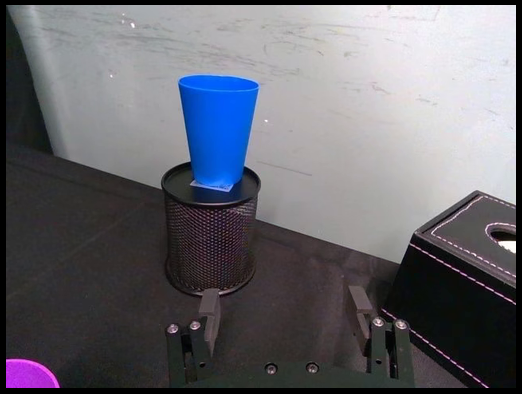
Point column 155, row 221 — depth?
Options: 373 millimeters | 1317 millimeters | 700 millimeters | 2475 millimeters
373 millimeters
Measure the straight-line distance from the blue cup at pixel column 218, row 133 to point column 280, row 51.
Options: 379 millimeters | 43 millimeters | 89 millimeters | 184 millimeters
379 millimeters
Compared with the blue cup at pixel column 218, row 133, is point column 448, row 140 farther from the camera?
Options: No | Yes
Yes
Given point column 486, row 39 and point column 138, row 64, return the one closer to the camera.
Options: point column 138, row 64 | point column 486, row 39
point column 486, row 39
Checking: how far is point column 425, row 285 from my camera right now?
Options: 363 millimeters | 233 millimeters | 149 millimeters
233 millimeters
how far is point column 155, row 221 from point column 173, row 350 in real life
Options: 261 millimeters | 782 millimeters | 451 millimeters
261 millimeters
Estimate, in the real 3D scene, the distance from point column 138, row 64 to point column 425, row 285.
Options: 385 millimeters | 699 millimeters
699 millimeters
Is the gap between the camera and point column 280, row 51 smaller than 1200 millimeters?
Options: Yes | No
Yes
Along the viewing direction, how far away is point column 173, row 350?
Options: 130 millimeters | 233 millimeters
130 millimeters
